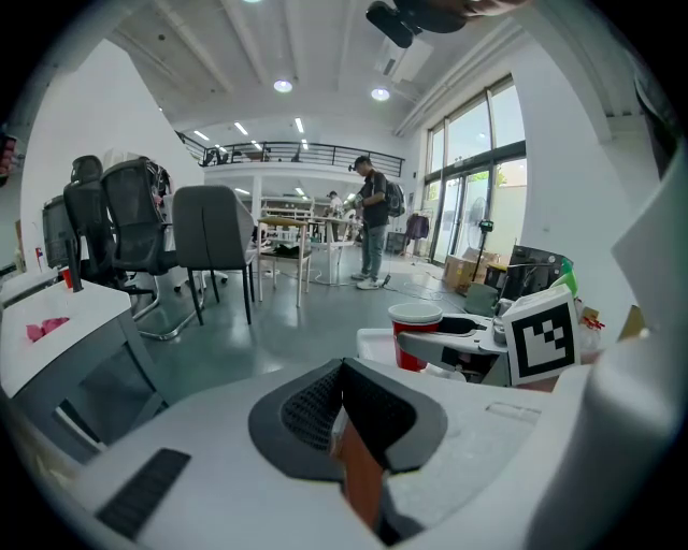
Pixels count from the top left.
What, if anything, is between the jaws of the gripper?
A flat reddish-brown piece is between the gripper's dark jaws.
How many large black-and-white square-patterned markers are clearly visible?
There is one black-and-white marker, on the right.
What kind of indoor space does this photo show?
A large, bright workshop or office space
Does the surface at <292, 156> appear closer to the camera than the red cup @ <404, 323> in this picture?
no
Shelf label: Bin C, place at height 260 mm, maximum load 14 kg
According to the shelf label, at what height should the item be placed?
260 mm
